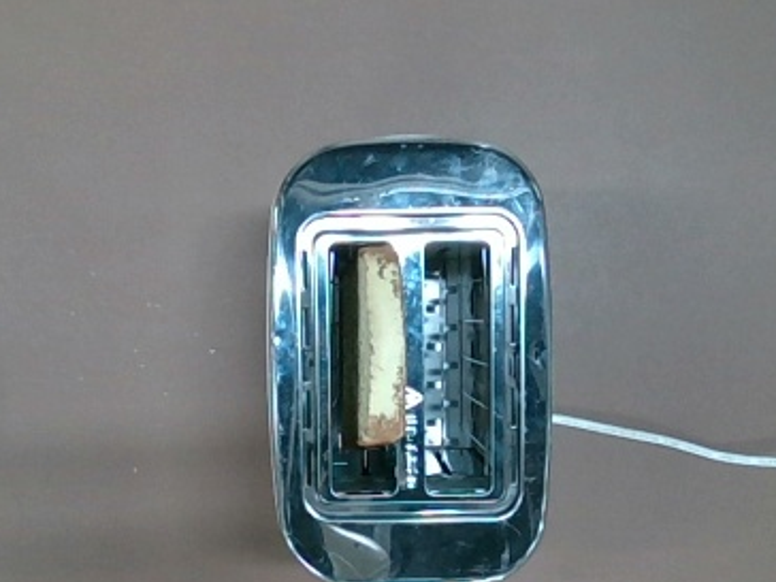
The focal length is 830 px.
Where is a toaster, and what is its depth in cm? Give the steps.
Pixel: (406, 369)
Opposite edges: (271, 374), (548, 374)
Span in the image = 548 - 271 = 277 px
Real span ~ 15.2 cm
Distance = focal length * real span / span in the image = 830 * 15.2 / 277 = 45.5 cm
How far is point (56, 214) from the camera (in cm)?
62.6
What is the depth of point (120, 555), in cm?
64.1
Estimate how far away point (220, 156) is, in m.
0.620
